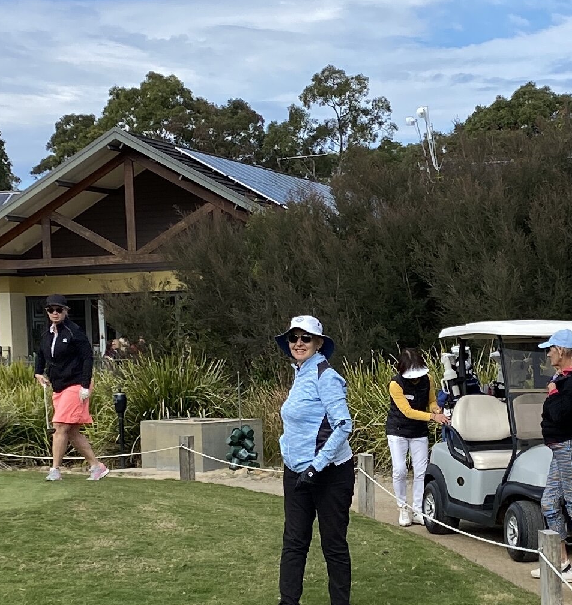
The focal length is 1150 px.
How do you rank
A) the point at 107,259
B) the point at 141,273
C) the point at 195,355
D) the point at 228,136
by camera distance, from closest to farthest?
the point at 195,355, the point at 141,273, the point at 107,259, the point at 228,136

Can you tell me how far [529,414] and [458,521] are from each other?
4.03 ft

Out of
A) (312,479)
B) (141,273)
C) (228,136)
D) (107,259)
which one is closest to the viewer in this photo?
(312,479)

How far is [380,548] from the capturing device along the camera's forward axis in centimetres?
878

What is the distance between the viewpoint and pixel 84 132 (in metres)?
53.8

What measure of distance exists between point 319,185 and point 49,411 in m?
14.1

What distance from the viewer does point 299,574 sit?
640 cm

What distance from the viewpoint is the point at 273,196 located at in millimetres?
23971

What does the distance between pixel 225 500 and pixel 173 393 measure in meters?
4.95

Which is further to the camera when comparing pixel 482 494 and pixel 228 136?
pixel 228 136

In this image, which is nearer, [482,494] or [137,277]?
[482,494]

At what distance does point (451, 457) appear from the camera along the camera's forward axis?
9942 millimetres

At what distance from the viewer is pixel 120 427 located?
14.3 metres

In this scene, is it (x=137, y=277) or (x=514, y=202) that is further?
(x=137, y=277)

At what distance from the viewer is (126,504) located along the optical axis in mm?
9295

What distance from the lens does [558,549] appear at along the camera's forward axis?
21.5 feet

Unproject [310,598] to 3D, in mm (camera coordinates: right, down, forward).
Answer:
(155, 1859, 7173)

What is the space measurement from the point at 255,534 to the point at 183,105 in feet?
144

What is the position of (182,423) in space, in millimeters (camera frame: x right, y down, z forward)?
(-1271, 1483, 14048)

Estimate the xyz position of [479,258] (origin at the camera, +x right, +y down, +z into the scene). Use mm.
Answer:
(2590, -589, 15598)

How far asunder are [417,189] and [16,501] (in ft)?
31.9

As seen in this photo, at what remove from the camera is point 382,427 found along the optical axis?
1406 cm

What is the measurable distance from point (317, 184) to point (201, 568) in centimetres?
2115
